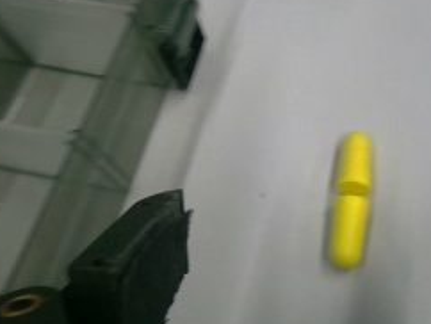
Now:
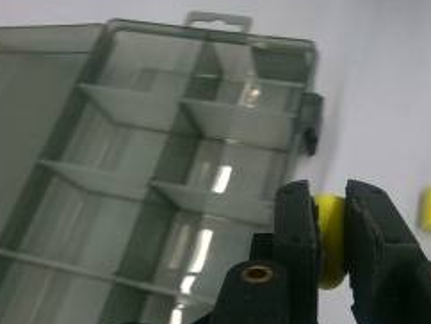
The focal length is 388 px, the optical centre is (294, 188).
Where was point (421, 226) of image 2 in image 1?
[333, 187]
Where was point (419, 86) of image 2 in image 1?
[344, 4]
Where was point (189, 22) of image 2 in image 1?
out of view
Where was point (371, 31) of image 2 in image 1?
out of view
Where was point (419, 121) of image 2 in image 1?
[341, 49]
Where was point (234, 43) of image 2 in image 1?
out of view
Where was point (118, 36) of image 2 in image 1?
out of view
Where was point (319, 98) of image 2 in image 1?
out of view
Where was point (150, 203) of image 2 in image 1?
out of view
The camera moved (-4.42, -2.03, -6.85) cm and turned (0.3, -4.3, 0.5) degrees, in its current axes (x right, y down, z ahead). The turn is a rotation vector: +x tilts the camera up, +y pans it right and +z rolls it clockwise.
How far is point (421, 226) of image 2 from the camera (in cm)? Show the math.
Match in image 1: (333, 187)
Lens distortion: small
With the camera's turn undone = (333, 187) rotated by (-0.3, 4.3, -0.5) degrees = (363, 189)
Shift in x = 363 - 421 = -58 px
Pixels from centre = 363 - 294 = 69 px
Depth = (focal length * move right - pixels from centre * move ahead) / shift = (388 * (-4.42) - 69 * (-6.85)) / (-58) = (-1714.96 - (-472.65)) / (-58) = -1242.31 / (-58) = 21.4 cm
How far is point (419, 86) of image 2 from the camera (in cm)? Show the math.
Match in image 1: (344, 4)
Lens distortion: small
With the camera's turn undone = (344, 4) rotated by (-0.3, 4.3, -0.5) degrees = (372, 4)
Shift in y = 4 - 86 = -82 px
Pixels from centre = 4 - 188 = -184 px
Depth = (focal length * move down - pixels from centre * move ahead) / shift = (388 * (-2.03) - (-184) * (-6.85)) / (-82) = (-787.64 - 1260.4) / (-82) = -2048.04 / (-82) = 25.0 cm
